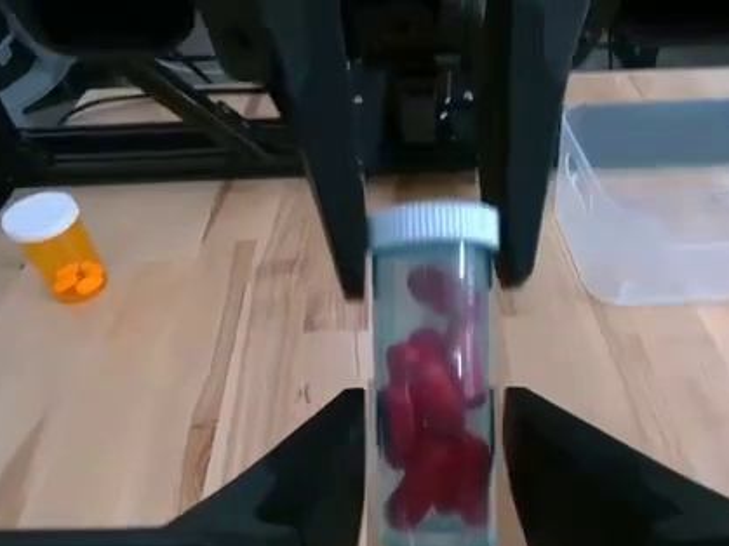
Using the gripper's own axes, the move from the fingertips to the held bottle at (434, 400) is 0.3 centimetres left, 0.8 centimetres up and 1.2 centimetres back.
